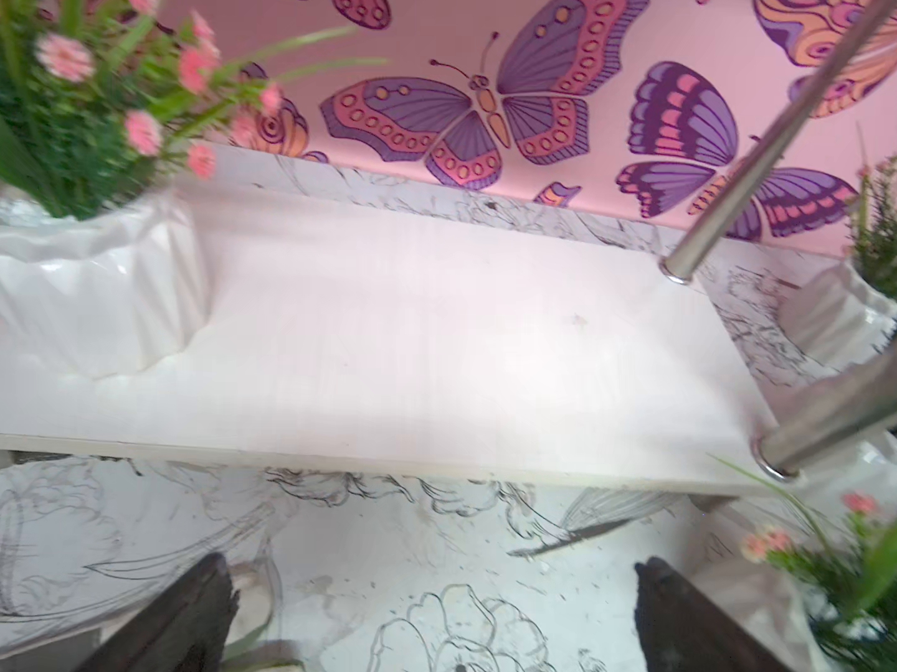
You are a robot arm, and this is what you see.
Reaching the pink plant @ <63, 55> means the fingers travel 9.5 cm to the left, 10.1 cm up and 6.4 cm forward.
